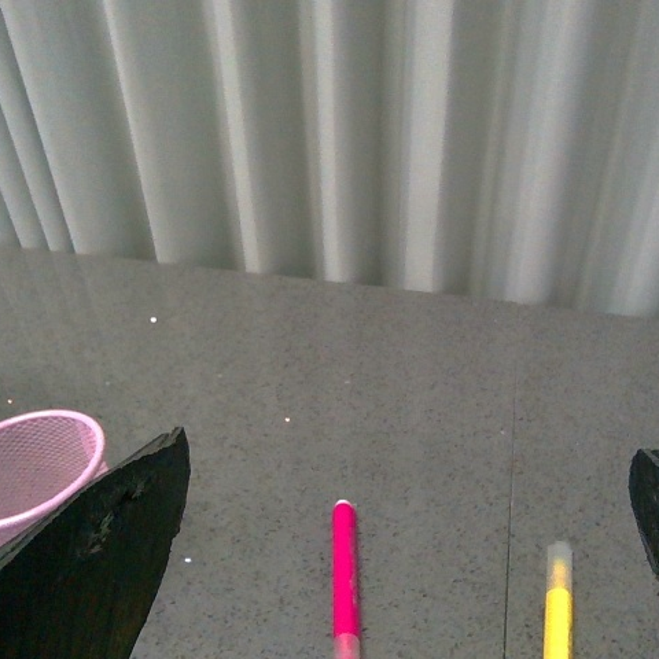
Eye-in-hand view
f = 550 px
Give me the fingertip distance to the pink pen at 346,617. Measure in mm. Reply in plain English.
Straight-line range from the fingertips to the pink pen at 346,617: 261 mm.
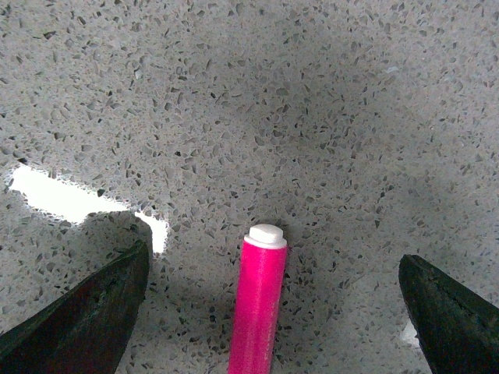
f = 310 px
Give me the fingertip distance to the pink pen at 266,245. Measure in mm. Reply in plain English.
Straight-line range from the fingertips to the pink pen at 266,245: 6 mm.
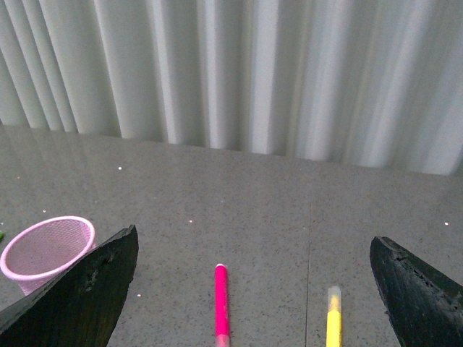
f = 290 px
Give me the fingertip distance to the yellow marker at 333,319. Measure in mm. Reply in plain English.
Straight-line range from the fingertips to the yellow marker at 333,319: 282 mm.
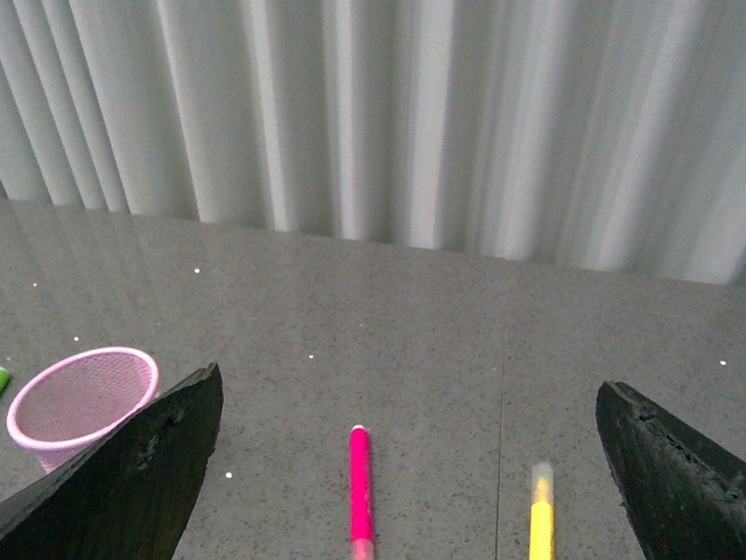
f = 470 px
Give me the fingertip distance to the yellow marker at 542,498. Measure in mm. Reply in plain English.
Straight-line range from the fingertips to the yellow marker at 542,498: 292 mm.
